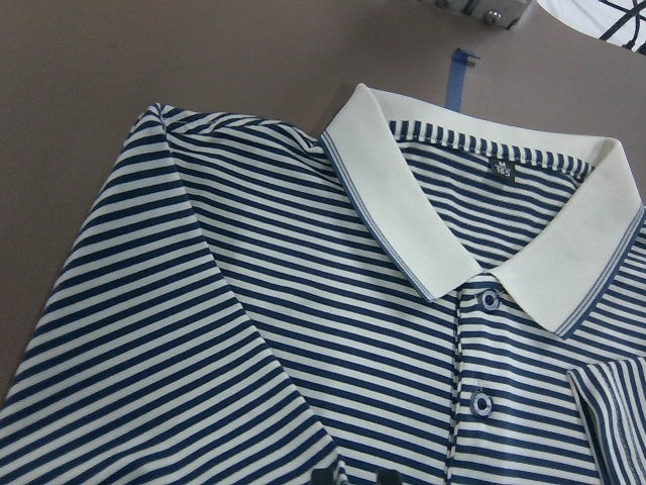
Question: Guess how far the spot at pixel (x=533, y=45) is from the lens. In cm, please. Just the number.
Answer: 31

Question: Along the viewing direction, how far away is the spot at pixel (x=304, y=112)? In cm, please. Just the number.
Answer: 25

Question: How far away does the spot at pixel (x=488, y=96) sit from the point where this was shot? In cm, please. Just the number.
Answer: 29

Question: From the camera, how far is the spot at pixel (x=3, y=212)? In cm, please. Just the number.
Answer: 20

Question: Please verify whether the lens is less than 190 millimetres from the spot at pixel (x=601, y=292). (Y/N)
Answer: N.

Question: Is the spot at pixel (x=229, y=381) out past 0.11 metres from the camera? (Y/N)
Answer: Y.

